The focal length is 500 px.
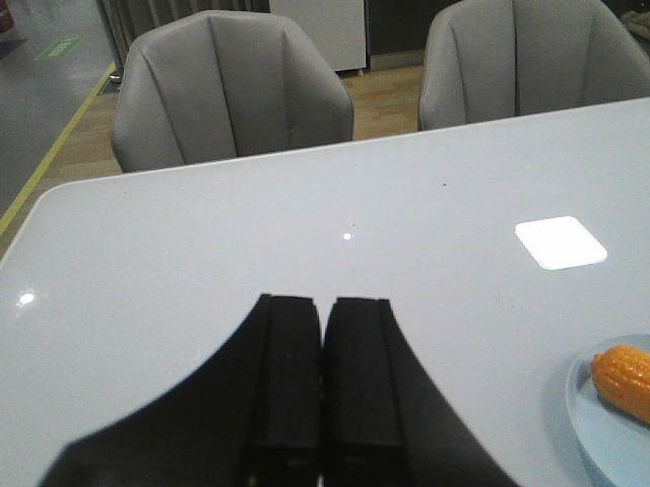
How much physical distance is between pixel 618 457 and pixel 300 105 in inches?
34.58

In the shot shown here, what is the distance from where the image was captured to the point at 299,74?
1.08 metres

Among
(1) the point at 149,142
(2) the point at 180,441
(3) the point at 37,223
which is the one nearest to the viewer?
(2) the point at 180,441

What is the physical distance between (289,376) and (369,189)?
67.7cm

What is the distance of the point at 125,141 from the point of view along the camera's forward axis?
97.8cm

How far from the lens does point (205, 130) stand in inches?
43.89

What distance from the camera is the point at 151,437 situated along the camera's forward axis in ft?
0.22

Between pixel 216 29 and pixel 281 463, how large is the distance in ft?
3.72

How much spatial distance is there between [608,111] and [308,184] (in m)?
0.57

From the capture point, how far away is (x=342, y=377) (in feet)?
0.28

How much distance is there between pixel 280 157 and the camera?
0.86m

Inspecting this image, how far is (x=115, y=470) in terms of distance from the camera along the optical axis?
2.44 inches

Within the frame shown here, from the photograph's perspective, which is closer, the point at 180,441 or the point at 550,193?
the point at 180,441

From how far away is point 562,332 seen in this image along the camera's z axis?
0.50 metres

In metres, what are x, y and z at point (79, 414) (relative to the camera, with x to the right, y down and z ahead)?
(-0.228, 0.179, 0.465)

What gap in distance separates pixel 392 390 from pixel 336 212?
2.059 feet

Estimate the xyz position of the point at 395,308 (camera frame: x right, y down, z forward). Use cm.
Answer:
(7.6, 9.6, 54.2)

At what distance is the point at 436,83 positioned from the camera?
1.00m

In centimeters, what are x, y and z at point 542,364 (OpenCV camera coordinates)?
(20.2, 13.4, 46.7)

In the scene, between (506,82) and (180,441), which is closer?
(180,441)

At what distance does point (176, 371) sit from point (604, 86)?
3.231 feet

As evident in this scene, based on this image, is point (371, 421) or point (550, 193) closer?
point (371, 421)

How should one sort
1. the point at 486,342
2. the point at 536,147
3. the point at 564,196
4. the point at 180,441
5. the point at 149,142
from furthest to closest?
the point at 149,142
the point at 536,147
the point at 564,196
the point at 486,342
the point at 180,441
